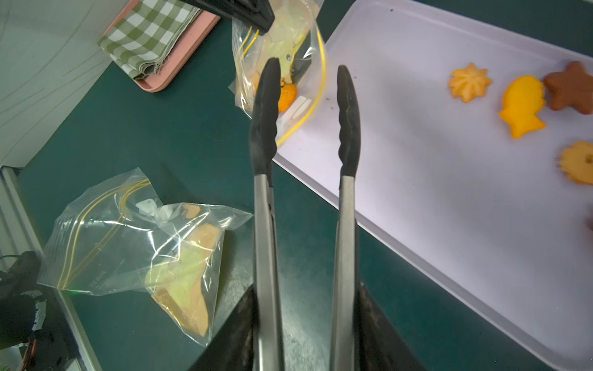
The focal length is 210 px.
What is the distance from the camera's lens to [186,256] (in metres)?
0.267

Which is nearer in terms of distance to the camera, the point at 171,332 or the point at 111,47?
the point at 171,332

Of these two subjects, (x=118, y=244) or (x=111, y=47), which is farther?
(x=111, y=47)

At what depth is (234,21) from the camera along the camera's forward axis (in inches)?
6.59

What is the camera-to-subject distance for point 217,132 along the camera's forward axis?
0.325m

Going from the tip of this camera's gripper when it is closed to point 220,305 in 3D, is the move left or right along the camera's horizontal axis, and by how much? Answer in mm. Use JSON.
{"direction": "left", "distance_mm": 108}

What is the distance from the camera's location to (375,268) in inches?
9.08

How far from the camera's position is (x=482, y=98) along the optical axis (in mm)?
245

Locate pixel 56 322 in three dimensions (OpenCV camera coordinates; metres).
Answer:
(-0.357, 0.191, 0.301)

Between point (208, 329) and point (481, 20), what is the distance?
505 mm

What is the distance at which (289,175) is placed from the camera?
0.919 ft

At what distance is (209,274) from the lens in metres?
0.258

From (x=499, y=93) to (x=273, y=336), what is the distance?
12.85 inches

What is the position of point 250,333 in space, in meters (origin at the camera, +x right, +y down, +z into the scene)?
(-0.017, 0.046, 0.067)

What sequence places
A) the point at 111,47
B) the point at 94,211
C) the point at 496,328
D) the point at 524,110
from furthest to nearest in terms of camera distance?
the point at 111,47
the point at 94,211
the point at 524,110
the point at 496,328

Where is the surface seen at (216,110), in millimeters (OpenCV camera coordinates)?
(-143, -106, 336)

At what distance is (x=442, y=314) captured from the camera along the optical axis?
208 millimetres

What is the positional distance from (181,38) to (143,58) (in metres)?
0.075

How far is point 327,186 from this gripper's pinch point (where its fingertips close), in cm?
17.5

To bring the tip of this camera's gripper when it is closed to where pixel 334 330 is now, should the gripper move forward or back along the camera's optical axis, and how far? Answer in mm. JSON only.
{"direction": "back", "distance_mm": 21}

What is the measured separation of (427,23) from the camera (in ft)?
0.928

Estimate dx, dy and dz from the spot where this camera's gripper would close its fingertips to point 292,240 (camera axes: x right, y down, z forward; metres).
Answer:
(-0.015, 0.018, 0.165)

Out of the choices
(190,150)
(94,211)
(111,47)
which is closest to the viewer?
(94,211)

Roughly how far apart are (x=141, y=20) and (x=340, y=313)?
1.907ft

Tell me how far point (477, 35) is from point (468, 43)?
14 mm

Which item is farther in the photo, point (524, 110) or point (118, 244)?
point (118, 244)
